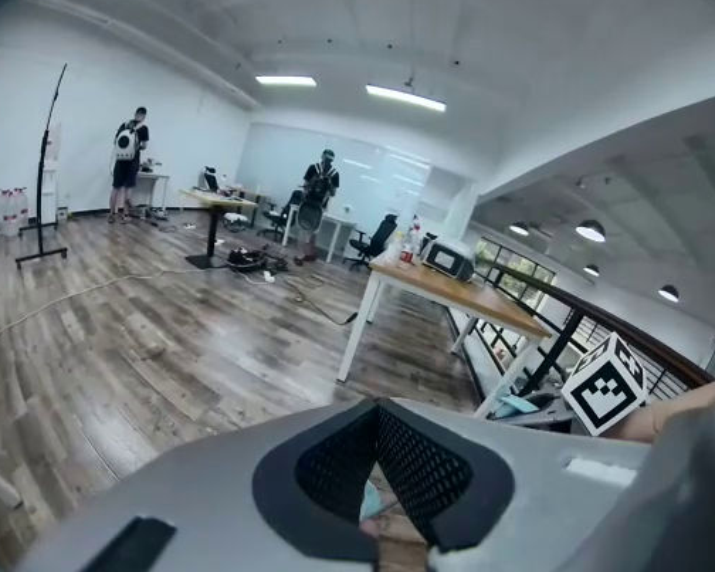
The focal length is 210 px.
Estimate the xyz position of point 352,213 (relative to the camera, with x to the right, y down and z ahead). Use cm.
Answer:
(-11.3, -146.0, 422.4)

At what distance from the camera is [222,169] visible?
4314 mm

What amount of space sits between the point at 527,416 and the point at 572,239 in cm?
780.7

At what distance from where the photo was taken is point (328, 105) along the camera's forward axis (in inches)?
150.07

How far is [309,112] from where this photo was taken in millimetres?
3945

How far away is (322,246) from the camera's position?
15.070 ft

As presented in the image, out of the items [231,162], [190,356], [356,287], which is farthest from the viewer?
[231,162]

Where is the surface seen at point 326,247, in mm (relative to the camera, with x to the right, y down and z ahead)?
(-657, -820, 4568)

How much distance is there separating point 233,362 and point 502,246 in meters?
7.247

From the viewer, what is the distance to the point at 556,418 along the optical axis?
15.1 cm

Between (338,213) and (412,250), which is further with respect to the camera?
(338,213)

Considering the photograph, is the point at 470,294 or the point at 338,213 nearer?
the point at 470,294

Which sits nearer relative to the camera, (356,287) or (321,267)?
(356,287)

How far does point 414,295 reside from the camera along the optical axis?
3473 mm

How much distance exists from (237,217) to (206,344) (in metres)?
3.327

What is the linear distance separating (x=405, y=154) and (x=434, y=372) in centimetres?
392.1

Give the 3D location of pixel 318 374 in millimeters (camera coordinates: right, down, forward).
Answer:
(-247, 542, 1269)

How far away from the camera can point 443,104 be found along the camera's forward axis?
231.5cm

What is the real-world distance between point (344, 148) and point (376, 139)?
68.1 centimetres

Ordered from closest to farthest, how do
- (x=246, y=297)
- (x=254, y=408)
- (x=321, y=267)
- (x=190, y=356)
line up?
1. (x=254, y=408)
2. (x=190, y=356)
3. (x=246, y=297)
4. (x=321, y=267)

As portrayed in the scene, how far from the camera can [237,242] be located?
316.3 centimetres

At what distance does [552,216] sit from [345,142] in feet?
19.713

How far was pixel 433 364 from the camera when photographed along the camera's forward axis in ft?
5.686
